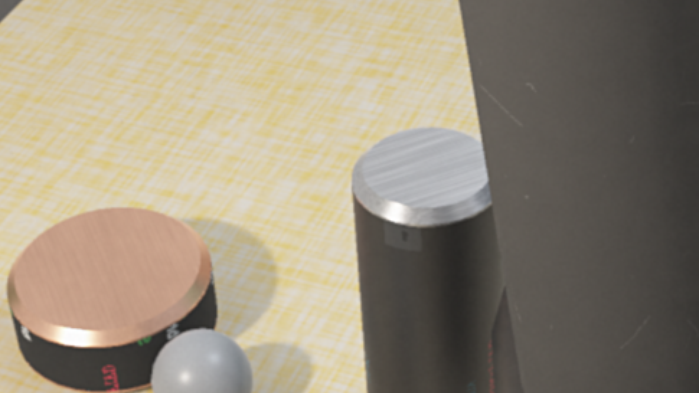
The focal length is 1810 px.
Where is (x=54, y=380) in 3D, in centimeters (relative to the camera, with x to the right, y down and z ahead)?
(-12.0, 7.5, 73.6)

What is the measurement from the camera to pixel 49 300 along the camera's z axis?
73.1cm

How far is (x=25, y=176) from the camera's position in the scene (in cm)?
85.3

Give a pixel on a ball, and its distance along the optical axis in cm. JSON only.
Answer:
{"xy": [202, 380], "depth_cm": 69.2}

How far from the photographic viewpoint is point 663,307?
1.524 feet

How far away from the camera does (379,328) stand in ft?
2.130

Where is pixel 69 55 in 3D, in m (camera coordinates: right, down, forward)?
(-0.144, -0.073, 0.929)

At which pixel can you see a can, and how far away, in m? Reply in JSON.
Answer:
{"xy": [428, 300], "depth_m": 0.629}

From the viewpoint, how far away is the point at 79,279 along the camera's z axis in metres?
0.740

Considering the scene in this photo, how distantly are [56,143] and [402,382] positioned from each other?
283mm

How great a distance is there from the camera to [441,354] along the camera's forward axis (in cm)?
64.6

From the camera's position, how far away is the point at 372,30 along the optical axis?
36.64 inches

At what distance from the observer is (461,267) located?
0.622 metres
